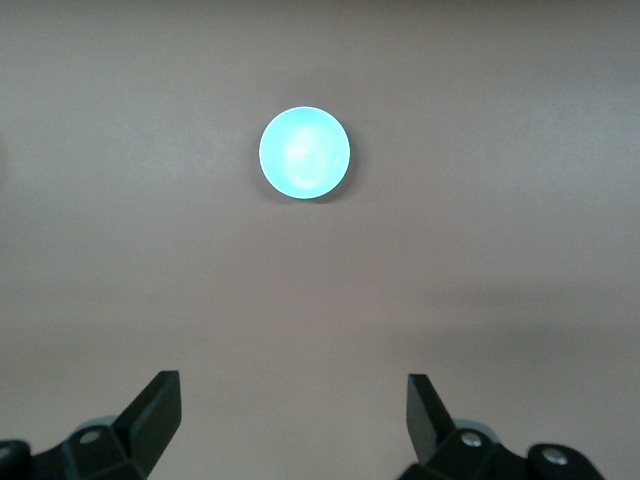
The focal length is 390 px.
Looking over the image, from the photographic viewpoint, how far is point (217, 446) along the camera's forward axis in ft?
2.002

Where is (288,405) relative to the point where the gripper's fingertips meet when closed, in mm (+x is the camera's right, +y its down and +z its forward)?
(-42, 193, 432)

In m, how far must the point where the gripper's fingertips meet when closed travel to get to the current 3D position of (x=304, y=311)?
0.416

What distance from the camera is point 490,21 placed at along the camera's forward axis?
51.7 centimetres

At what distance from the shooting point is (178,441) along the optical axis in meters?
0.613

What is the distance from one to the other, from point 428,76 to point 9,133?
616 mm

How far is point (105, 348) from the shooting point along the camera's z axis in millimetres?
601

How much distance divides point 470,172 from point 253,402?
0.471 metres

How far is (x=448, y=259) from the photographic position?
55.6 centimetres

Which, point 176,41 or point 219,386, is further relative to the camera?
point 219,386

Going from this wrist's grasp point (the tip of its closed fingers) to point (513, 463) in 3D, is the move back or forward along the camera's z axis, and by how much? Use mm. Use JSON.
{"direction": "back", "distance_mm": 62}

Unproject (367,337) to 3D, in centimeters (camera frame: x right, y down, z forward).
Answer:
(6.7, 14.3, 57.6)

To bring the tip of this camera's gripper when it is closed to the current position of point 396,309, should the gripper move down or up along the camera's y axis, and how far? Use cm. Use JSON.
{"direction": "down", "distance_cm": 4.0}

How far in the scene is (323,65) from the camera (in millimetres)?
535

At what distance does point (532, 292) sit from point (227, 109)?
510mm

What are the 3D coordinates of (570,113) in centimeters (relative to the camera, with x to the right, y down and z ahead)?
(33.9, -17.5, 52.4)

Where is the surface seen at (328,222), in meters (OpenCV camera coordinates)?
(0.009, -0.027, 0.560)

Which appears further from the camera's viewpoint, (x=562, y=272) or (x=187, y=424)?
(x=187, y=424)

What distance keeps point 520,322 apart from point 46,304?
0.720 metres

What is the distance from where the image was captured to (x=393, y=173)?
54.7 cm

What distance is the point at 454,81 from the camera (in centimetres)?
52.8

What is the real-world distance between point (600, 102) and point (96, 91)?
707 mm

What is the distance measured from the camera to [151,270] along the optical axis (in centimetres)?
58.2

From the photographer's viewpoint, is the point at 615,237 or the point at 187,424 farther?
the point at 187,424

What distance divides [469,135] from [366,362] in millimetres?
360
